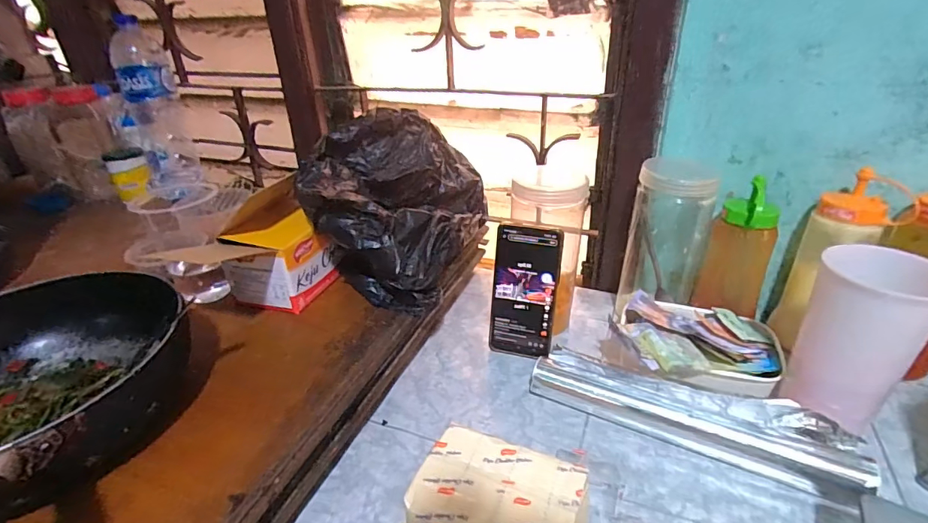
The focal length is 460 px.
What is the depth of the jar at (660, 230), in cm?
60.2
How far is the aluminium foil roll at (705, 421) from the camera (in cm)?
46.7
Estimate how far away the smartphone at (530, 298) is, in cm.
55.5
